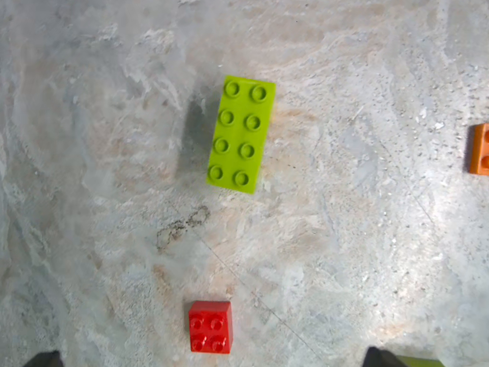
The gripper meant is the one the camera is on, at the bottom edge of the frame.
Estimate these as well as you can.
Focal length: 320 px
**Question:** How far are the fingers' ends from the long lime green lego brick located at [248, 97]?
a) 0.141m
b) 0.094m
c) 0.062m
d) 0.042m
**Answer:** a

